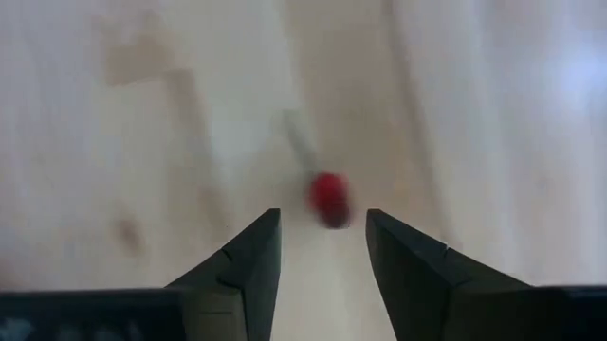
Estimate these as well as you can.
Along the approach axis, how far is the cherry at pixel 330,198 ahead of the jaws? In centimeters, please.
Still 2.8 cm.
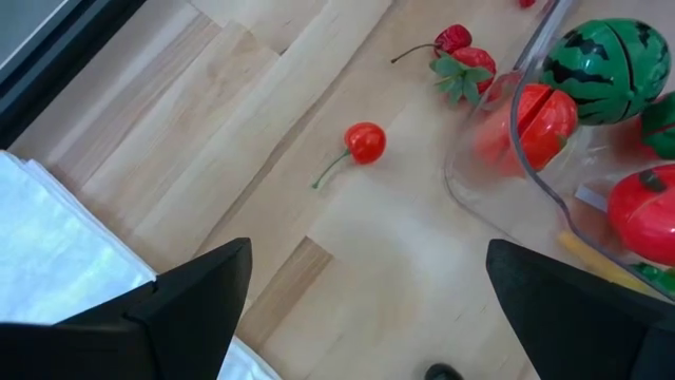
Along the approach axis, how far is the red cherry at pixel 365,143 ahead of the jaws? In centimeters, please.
Still 11.0 cm.
